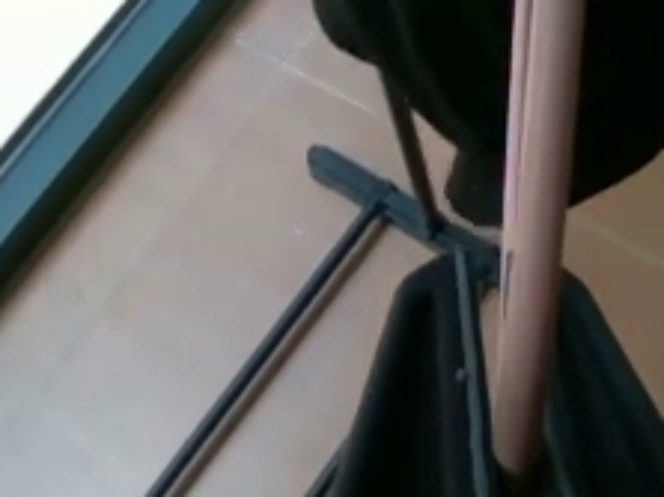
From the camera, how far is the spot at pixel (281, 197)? Around 1344 millimeters
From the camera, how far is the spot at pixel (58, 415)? Around 1278 millimeters
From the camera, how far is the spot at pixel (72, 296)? Around 1349 millimeters
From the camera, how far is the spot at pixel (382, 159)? Around 1337 millimeters
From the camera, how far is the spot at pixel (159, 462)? Around 1221 millimeters
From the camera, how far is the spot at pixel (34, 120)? Around 1417 millimeters
